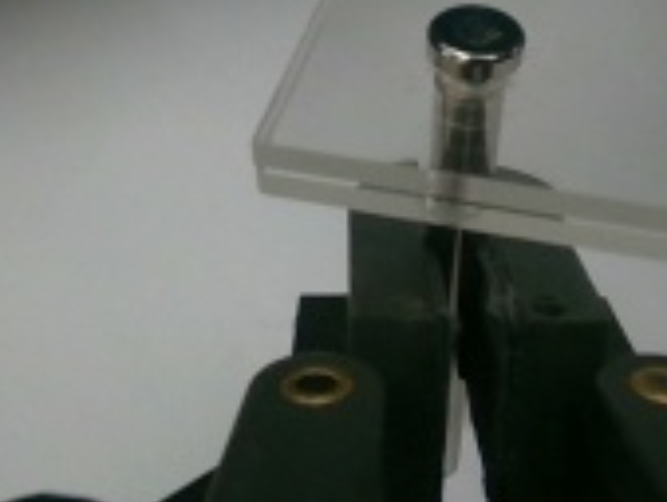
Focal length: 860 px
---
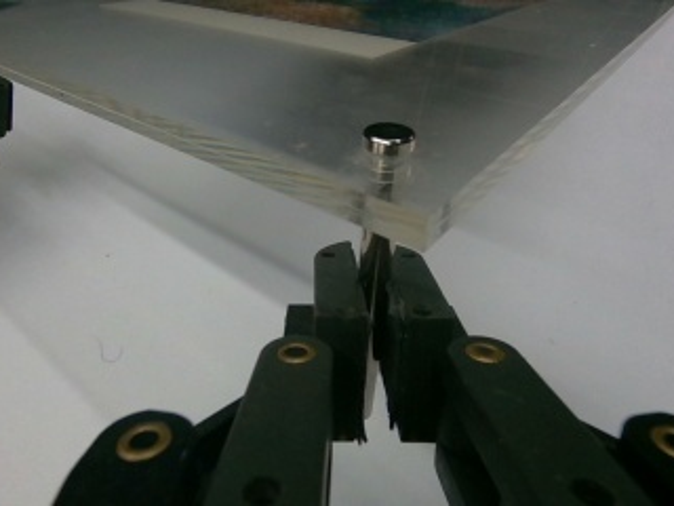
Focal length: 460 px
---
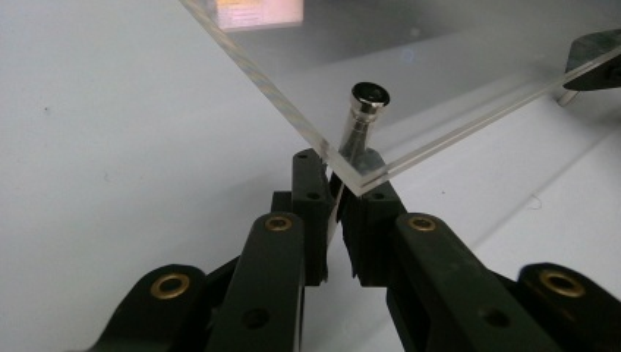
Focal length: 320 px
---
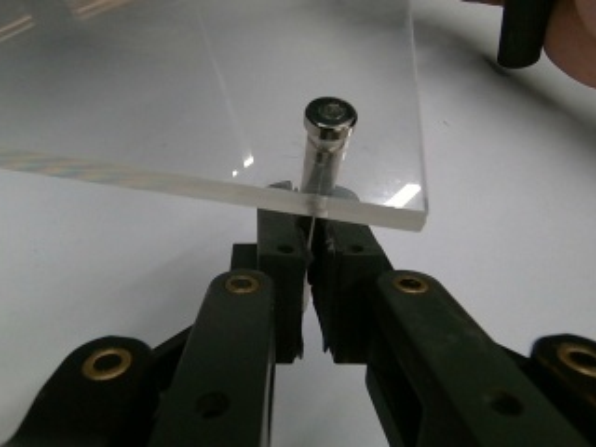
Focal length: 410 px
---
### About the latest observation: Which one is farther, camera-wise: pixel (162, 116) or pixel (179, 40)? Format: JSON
{"estimate": "pixel (179, 40)"}

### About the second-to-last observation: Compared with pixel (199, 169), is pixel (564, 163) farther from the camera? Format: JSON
{"estimate": true}

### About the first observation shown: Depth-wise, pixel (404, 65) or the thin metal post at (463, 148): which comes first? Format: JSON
{"estimate": "thin metal post at (463, 148)"}

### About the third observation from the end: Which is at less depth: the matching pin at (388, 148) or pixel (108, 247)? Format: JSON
{"estimate": "matching pin at (388, 148)"}

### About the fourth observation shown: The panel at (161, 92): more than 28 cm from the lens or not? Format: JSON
{"estimate": false}

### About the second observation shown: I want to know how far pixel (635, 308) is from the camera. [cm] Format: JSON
{"estimate_cm": 15.5}

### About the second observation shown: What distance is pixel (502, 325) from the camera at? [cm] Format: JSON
{"estimate_cm": 15.8}

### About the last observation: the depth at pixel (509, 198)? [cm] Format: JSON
{"estimate_cm": 20.5}

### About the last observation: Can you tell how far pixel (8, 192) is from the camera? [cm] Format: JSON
{"estimate_cm": 12.4}

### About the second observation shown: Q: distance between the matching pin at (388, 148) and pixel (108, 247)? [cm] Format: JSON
{"estimate_cm": 17.7}

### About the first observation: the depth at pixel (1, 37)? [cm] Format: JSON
{"estimate_cm": 23.3}

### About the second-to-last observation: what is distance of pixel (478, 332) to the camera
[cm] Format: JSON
{"estimate_cm": 4.4}

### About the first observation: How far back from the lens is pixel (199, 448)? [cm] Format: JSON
{"estimate_cm": 16.0}

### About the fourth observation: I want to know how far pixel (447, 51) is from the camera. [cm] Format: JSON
{"estimate_cm": 27.1}

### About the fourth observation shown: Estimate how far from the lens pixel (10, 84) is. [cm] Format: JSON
{"estimate_cm": 14.6}

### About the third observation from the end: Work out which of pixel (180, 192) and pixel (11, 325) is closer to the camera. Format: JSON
{"estimate": "pixel (11, 325)"}

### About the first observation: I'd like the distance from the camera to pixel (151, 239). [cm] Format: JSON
{"estimate_cm": 18.7}

